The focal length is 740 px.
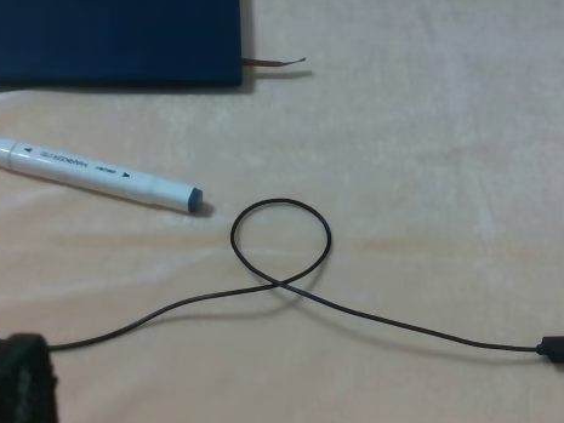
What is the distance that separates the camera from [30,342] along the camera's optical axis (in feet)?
0.344

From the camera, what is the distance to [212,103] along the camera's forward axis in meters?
0.501

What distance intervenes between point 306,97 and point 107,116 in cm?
13.3

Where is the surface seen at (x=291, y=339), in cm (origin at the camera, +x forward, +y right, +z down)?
(39.4, 0.5, 6.8)

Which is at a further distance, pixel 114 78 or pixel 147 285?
pixel 114 78

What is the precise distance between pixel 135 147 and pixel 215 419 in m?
0.188

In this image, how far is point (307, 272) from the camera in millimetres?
419

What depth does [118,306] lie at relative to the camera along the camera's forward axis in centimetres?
40.2

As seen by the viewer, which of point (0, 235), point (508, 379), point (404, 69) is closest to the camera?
point (508, 379)

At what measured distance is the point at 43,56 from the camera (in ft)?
1.668

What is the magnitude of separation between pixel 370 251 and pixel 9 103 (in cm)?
25.5

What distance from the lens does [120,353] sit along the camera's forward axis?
15.16 inches

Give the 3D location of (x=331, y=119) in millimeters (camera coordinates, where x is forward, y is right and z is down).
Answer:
(497, 34, -62)

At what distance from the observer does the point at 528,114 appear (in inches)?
20.08

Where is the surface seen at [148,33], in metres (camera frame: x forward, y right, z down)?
(0.527, -0.094, -0.127)

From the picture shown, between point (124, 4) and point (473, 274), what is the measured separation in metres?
0.318

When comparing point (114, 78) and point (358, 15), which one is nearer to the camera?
point (114, 78)

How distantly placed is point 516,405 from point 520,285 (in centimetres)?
7.4

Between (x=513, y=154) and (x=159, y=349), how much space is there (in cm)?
26.2

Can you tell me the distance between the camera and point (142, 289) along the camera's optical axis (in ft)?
1.342

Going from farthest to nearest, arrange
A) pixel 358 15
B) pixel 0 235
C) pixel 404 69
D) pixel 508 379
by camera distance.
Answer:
pixel 358 15 → pixel 404 69 → pixel 0 235 → pixel 508 379

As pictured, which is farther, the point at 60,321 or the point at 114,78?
the point at 114,78

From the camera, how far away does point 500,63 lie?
0.541 m
